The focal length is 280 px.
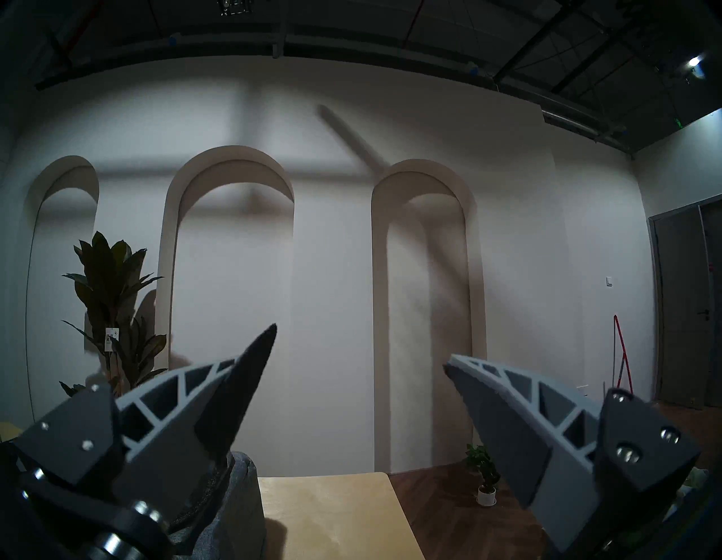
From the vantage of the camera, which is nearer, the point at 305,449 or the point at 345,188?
the point at 305,449

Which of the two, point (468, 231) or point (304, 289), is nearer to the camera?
point (304, 289)

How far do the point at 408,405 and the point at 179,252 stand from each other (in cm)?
184.9

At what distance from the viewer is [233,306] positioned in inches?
67.87

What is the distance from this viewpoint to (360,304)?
167.6 centimetres

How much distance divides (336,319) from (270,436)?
34.28 inches

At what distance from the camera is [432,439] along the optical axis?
5.984ft

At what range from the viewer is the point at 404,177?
2.046m

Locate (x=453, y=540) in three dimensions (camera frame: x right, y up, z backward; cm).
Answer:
(46.6, -126.8, -109.2)

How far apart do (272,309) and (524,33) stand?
4909 millimetres

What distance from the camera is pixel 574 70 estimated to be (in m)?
2.421

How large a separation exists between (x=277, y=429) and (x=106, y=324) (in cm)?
116.7

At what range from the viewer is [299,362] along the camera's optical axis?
5.166ft

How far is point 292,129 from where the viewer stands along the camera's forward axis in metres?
1.748

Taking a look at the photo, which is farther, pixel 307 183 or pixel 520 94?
pixel 520 94

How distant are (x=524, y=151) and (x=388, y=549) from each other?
261.6 cm

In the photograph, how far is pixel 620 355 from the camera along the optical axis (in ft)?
7.278

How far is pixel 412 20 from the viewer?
3.075 m

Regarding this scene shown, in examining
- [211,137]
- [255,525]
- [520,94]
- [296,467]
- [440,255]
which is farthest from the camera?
[520,94]

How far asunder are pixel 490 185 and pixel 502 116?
0.710 m

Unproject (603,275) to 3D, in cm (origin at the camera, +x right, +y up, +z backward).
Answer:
(235.5, 3.0, -228.8)

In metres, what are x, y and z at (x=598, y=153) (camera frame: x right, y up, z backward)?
(2.645, 1.374, -2.512)

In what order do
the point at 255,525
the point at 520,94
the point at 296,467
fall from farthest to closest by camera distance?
1. the point at 520,94
2. the point at 296,467
3. the point at 255,525
